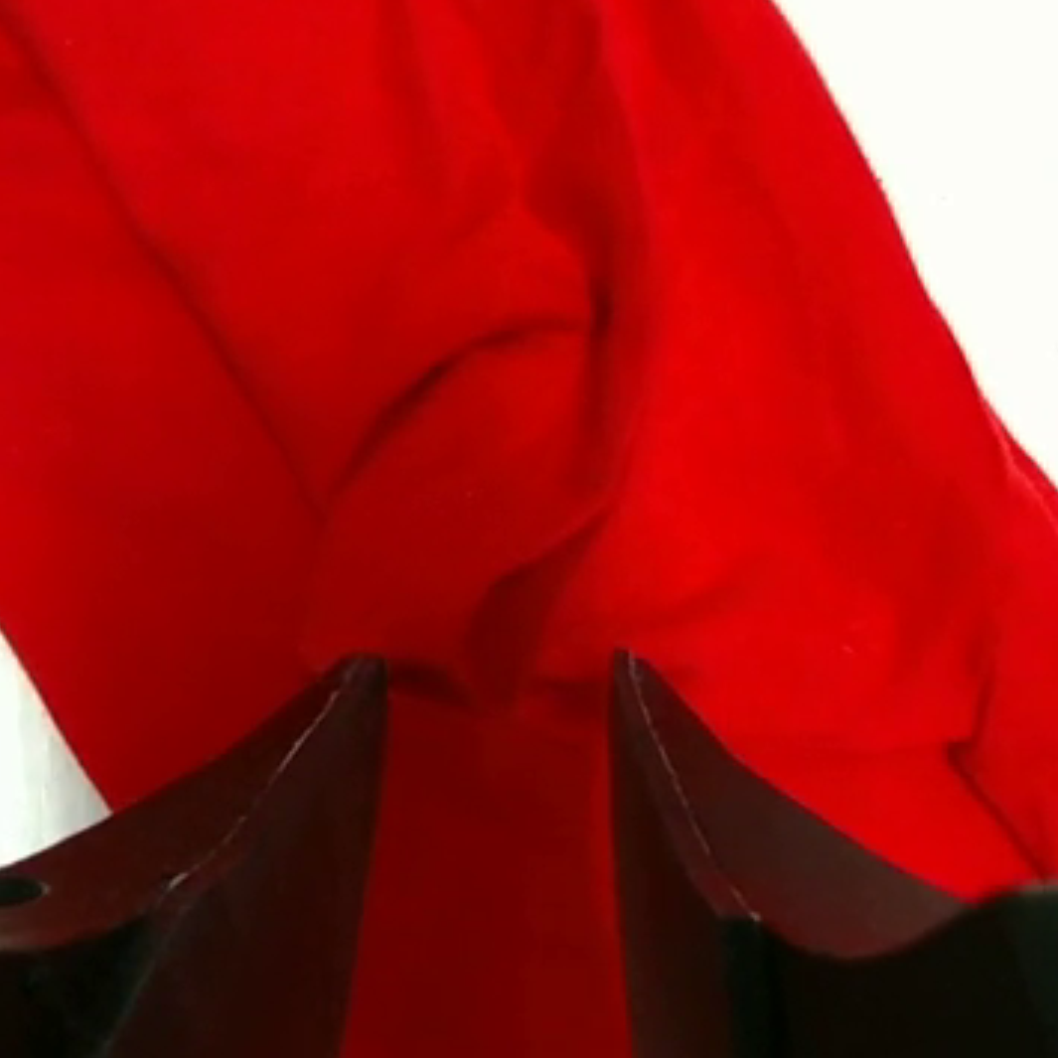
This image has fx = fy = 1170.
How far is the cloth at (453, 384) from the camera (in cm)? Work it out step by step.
Real size ≈ 15.6 cm
Opposite edges: (28, 668), (841, 125)
Size in the image = √((841 - 28)² + (668 - 125)²) = 978 px
Depth = focal length · real size / size in the image = 1170 · 15.6 / 978 = 18.7 cm
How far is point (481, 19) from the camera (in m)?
0.177
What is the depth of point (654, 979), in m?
0.091
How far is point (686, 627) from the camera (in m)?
0.170
